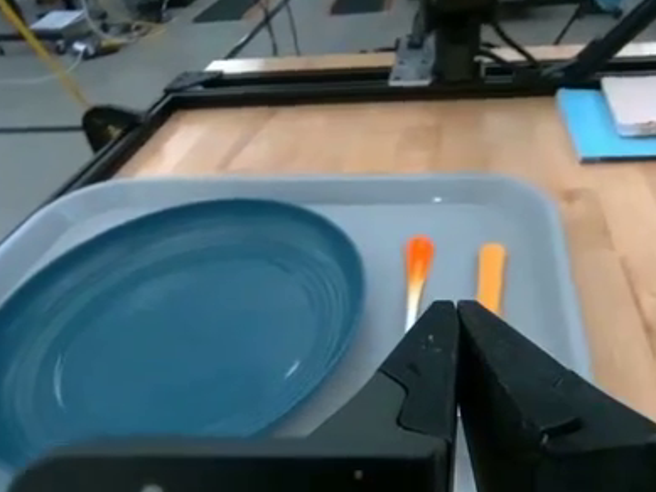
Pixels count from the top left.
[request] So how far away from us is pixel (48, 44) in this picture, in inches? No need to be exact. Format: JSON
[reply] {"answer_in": 162}
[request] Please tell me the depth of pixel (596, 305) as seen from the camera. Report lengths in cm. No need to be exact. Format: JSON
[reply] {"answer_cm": 35}
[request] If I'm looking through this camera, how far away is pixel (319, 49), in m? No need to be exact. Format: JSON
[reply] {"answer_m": 3.27}
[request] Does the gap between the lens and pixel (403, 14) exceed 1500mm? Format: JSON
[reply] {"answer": true}
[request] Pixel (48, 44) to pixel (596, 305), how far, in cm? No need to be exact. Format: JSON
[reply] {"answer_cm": 457}
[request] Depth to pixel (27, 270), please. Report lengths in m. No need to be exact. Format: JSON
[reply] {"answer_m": 0.50}
